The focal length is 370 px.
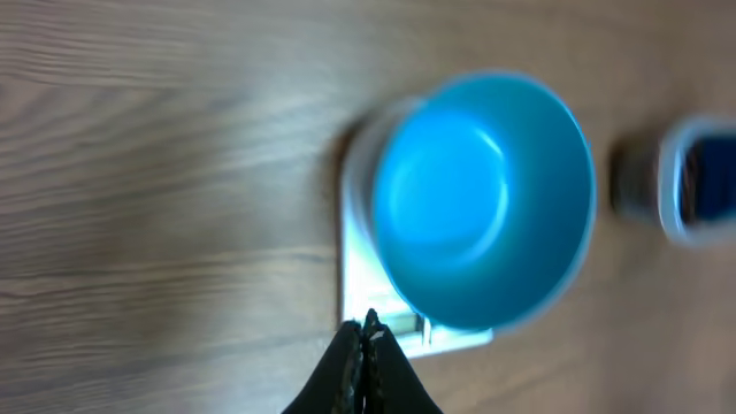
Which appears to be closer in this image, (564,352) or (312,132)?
(312,132)

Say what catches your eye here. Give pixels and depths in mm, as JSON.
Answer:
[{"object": "bright blue bowl", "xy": [483, 196], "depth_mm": 305}, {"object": "white scale", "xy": [362, 283], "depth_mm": 299}]

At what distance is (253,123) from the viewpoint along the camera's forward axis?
0.279 metres

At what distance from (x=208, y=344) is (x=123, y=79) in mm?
199

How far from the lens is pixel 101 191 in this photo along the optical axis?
0.822ft

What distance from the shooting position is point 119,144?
0.824 feet

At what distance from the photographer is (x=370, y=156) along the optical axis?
267 millimetres

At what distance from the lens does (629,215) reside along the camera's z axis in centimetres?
40.3

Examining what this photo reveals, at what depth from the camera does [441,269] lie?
29.5cm

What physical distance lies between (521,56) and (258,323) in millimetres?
337

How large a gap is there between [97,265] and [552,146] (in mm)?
330

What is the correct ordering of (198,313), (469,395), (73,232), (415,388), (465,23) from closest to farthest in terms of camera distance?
(415,388) → (73,232) → (198,313) → (465,23) → (469,395)

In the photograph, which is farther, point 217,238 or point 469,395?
point 469,395

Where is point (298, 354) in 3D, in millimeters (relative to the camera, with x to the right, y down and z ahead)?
(-59, 122, 310)

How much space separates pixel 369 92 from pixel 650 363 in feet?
1.610

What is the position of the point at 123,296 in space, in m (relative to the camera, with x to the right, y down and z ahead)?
(-0.173, 0.062, 0.262)

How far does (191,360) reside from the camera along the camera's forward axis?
0.923 feet

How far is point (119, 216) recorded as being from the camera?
256 mm
